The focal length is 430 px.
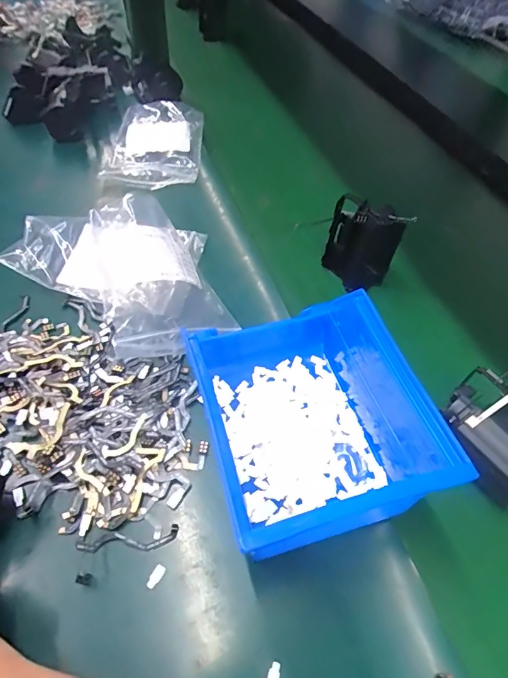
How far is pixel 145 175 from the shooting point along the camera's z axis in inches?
17.83

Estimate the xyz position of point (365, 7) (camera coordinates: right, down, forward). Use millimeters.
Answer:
(375, -1111, 1434)

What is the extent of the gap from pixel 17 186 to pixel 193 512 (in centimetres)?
36.9

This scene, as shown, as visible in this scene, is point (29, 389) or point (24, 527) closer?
point (24, 527)

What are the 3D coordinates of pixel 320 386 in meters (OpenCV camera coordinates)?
(0.045, 0.032, 0.288)

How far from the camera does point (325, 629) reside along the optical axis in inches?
8.15

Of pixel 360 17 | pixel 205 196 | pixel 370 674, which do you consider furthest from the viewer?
pixel 360 17

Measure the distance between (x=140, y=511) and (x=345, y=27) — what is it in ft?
5.66

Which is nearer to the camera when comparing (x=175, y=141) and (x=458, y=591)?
(x=458, y=591)

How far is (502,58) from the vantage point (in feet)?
2.76

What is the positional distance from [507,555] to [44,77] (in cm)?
64.8

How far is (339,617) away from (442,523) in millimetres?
82

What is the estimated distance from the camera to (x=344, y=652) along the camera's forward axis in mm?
202

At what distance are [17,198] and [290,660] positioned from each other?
443 mm

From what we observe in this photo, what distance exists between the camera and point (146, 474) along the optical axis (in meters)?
0.25

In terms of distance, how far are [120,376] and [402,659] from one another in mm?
222

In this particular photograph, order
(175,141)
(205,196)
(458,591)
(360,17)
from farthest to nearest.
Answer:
(360,17) > (175,141) > (205,196) > (458,591)

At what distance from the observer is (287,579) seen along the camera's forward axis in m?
0.22

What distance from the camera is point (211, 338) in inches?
10.70

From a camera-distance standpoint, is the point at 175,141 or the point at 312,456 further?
the point at 175,141

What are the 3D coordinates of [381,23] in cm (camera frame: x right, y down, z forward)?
(42.9, -106.4, 144.1)

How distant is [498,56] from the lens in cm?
84.3

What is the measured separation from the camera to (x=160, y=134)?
473 millimetres
